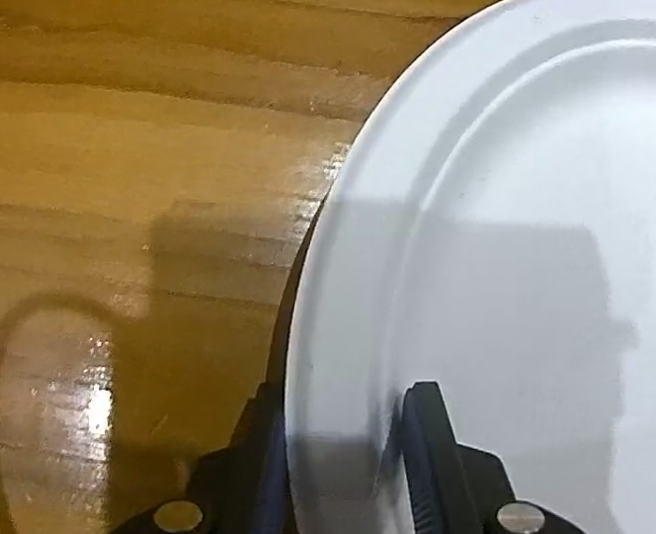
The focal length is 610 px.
Depth estimate for the large white plate at (x=627, y=293), please. 147 mm.
I'd like to know how much farther the spot at pixel (x=631, y=222) is than the spot at pixel (x=119, y=356) from where the camera is. 22 mm.
What is the depth value of the wooden table at (x=165, y=54)? 144 mm.
Tell me how far into the scene the spot at pixel (x=441, y=315) sits, measured from the camera. 133 mm.
Can you tell how far the spot at pixel (x=9, y=222) is from the camera? 131 mm.
camera to the spot at pixel (x=205, y=91) distance pls 144 mm.
